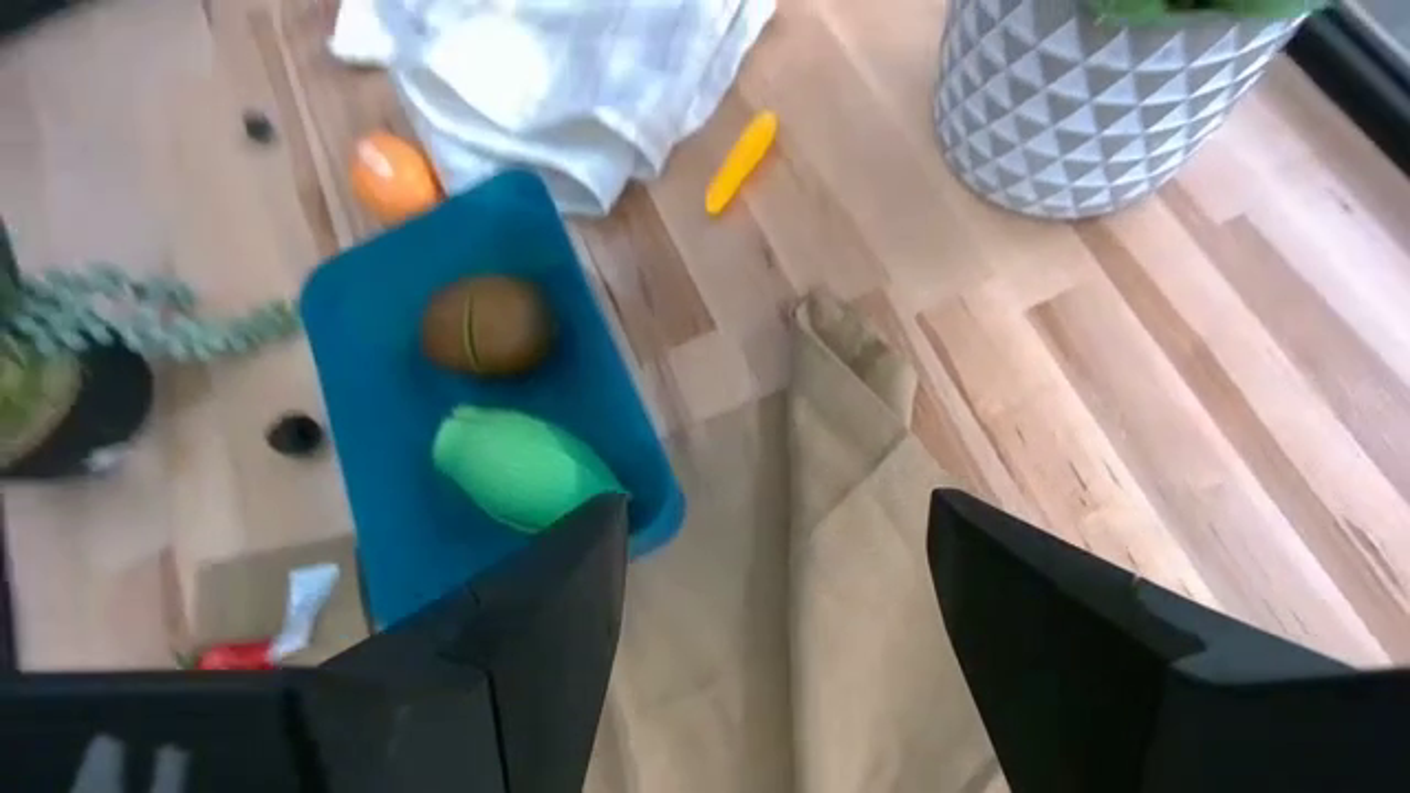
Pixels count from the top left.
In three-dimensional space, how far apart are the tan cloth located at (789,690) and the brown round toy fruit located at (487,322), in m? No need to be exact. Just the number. 0.21
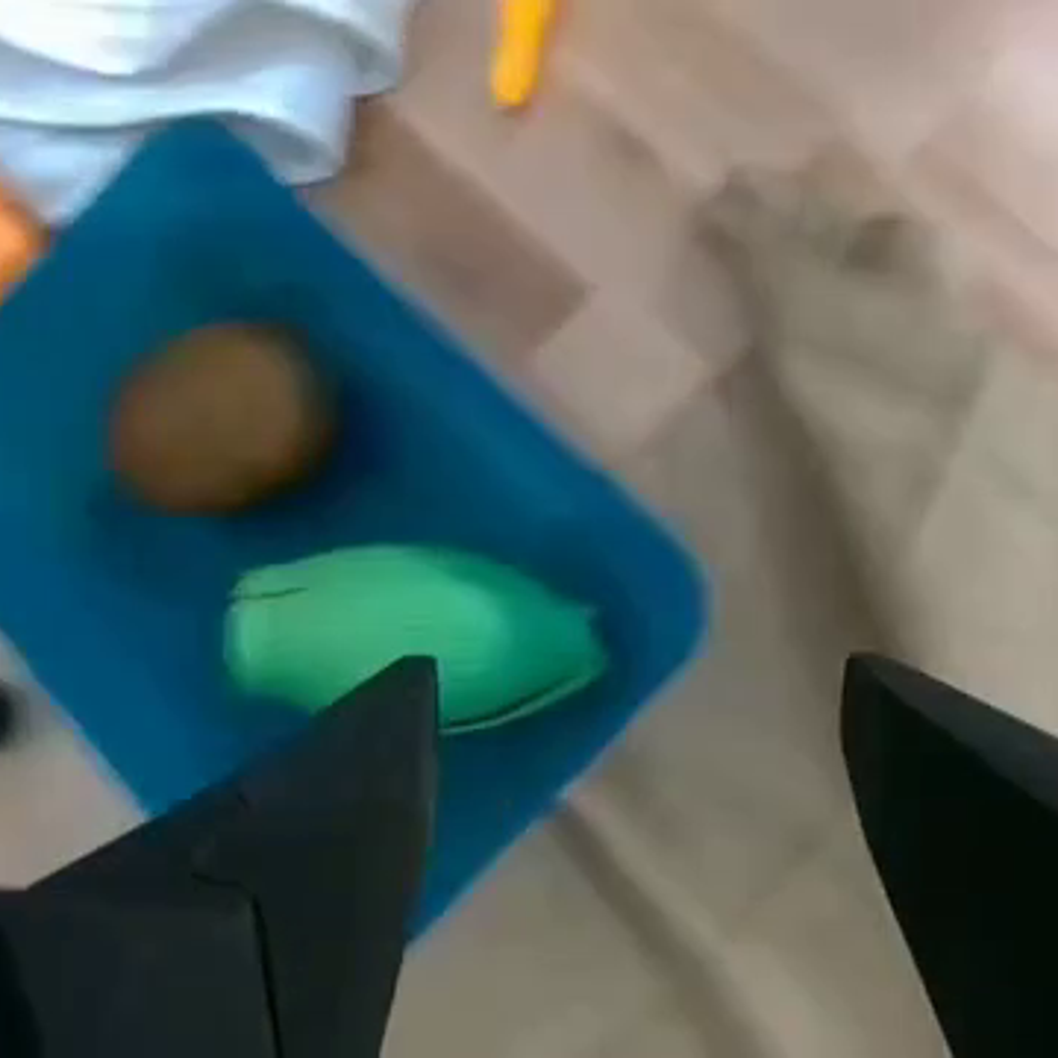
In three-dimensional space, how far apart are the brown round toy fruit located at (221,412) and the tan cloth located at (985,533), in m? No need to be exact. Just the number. 0.20
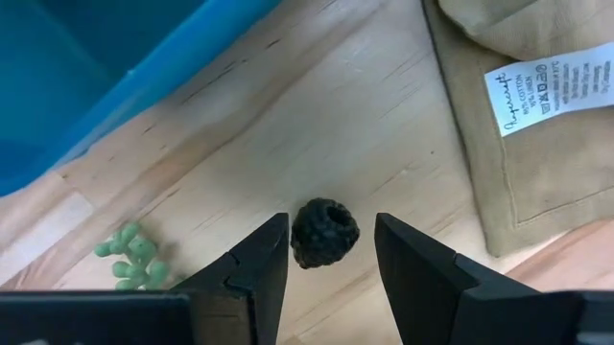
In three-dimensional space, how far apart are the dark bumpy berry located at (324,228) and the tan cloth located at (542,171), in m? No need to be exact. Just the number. 0.09
